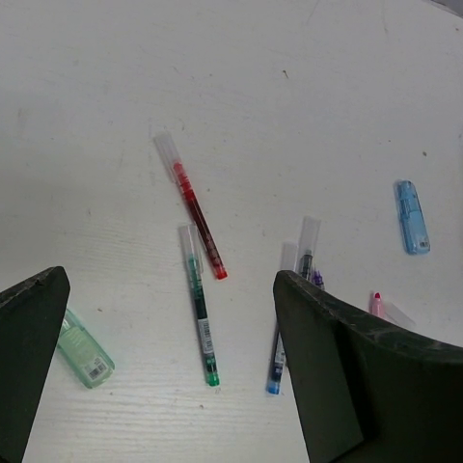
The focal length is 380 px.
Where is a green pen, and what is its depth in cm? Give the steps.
Pixel: (188, 231)
Edge pixels: (187, 224), (210, 385)
Apparent size = sqrt((210 - 187)**2 + (385 - 224)**2) = 163 px
Real size ~ 14.1 cm
Distance from the camera = focal length * real size / apparent size = 380 * 14.1 / 163 = 32.9 cm
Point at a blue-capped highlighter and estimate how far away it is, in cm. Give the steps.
Pixel: (409, 209)
Edge pixels: (403, 181), (419, 253)
Apparent size = sqrt((419 - 403)**2 + (253 - 181)**2) = 74 px
Real size ~ 8.4 cm
Distance from the camera = focal length * real size / apparent size = 380 * 8.4 / 74 = 43.1 cm
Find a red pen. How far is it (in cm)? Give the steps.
Pixel: (163, 140)
Edge pixels: (160, 134), (222, 279)
Apparent size = sqrt((222 - 160)**2 + (279 - 134)**2) = 158 px
Real size ~ 14.3 cm
Distance from the camera = focal length * real size / apparent size = 380 * 14.3 / 158 = 34.4 cm
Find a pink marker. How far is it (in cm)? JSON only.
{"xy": [377, 303], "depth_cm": 39.8}
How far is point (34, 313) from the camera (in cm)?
11.9
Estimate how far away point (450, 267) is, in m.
0.45
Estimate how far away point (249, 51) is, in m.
0.39
